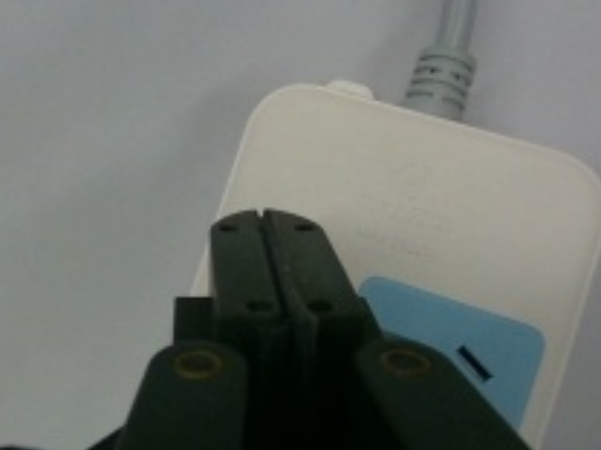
i need the depth for pixel 429,183
In centimetres, please. Round it. -> 12 cm
Please tell me the depth of pixel 171,24 as seen from the camera. In centimetres, please. Round it. -> 16 cm
How far back from the lens is pixel 348,116? In centimetres, please. Round it. -> 13 cm
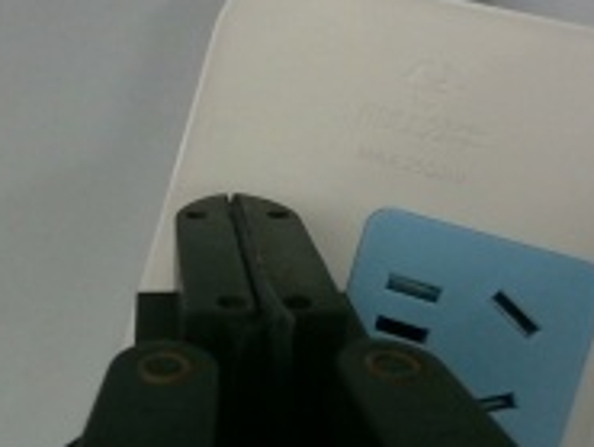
i need the depth for pixel 178,53
In centimetres, please. Round it. -> 14 cm
Please tell me the depth of pixel 480,165 as seen from the camera. In centimetres, please. Round it. -> 11 cm
How far back from the lens is pixel 348,130? In centimetres, please. Round it. -> 11 cm
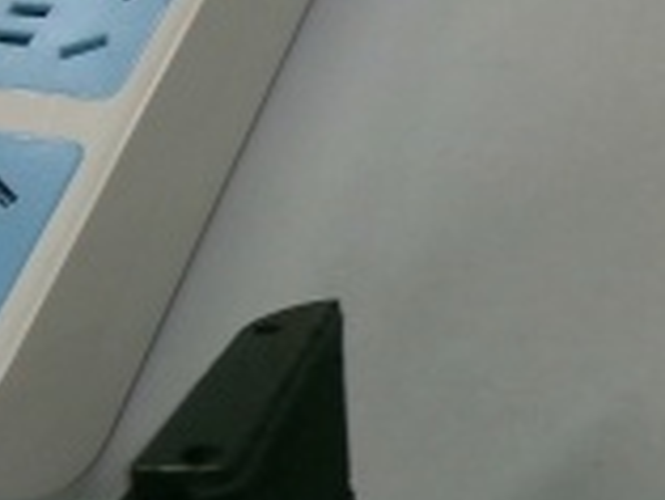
i need the depth for pixel 158,362
In centimetres, please. Round it. -> 16 cm
Please tell me the depth of pixel 540,417 as seen from the camera. In centimetres, please. Round it. -> 14 cm
How far back from the lens is pixel 366,459? In centimetres, please. Round it. -> 14 cm
